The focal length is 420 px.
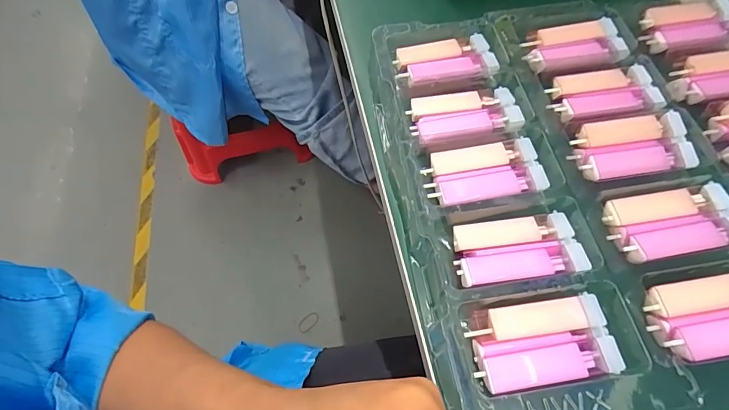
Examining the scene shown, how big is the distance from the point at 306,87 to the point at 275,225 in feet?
1.515

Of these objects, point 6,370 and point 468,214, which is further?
point 468,214

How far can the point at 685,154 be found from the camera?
0.893 feet

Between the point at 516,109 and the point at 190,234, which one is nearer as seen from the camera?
the point at 516,109

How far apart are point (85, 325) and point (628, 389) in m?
0.296

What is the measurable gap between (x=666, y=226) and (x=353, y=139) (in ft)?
2.077

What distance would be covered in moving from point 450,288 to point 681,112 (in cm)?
20.4

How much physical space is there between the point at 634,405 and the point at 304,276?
93.4 centimetres

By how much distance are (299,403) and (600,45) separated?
330mm

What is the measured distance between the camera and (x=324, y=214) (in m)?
1.168

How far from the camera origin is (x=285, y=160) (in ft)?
4.053

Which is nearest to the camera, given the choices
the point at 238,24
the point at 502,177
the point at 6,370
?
the point at 6,370

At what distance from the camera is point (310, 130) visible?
86.0cm

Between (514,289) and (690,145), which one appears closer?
(514,289)

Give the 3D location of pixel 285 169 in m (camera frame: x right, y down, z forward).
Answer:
(-0.229, -0.101, 1.217)

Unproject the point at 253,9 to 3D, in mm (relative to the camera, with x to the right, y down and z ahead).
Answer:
(-207, -364, 785)

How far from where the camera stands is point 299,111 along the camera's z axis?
0.840 meters

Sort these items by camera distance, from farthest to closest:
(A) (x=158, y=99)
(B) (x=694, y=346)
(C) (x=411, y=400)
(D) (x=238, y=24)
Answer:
(A) (x=158, y=99) > (D) (x=238, y=24) > (B) (x=694, y=346) > (C) (x=411, y=400)

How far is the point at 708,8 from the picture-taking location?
13.20 inches

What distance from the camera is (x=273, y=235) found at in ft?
3.780

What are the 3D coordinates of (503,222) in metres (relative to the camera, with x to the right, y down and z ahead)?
(0.083, 0.011, 0.252)

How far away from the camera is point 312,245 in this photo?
1133 millimetres

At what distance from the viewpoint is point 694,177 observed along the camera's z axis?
259 mm
